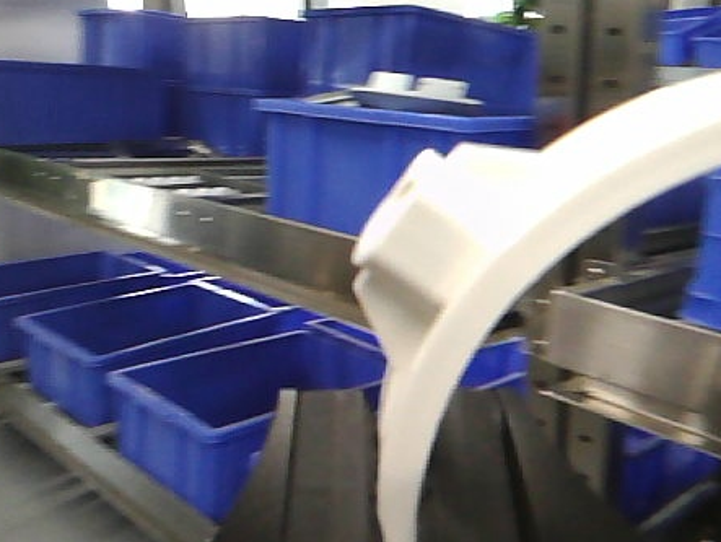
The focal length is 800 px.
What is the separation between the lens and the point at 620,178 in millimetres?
86

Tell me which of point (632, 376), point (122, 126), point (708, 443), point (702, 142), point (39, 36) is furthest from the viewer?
point (39, 36)

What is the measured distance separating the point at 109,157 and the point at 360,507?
1.803 metres

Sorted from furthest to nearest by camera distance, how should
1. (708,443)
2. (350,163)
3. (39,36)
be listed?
(39,36), (350,163), (708,443)

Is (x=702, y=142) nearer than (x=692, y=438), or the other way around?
(x=702, y=142)

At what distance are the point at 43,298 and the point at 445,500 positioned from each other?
2.057 meters

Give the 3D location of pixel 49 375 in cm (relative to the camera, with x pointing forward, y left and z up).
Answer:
(177.1, 65.0, -21.7)

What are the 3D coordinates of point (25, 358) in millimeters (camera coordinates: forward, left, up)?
(1981, 784, -205)

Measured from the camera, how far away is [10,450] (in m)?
2.290

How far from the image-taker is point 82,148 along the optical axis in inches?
71.09

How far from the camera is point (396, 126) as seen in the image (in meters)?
0.885

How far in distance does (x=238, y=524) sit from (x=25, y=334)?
187.0cm

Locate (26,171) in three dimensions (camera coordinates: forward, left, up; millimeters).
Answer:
(1441, 575, 173)

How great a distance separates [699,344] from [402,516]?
0.628 m

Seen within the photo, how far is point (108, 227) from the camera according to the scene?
4.144 ft

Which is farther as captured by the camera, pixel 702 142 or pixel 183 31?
pixel 183 31

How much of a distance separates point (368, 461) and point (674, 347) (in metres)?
0.636

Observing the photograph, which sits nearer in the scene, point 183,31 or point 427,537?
point 427,537

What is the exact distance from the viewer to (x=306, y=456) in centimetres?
9.9

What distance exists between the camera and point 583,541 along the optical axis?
0.264ft

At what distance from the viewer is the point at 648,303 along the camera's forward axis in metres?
0.813

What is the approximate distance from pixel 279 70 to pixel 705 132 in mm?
1757

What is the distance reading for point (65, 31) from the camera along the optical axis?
2.299 metres
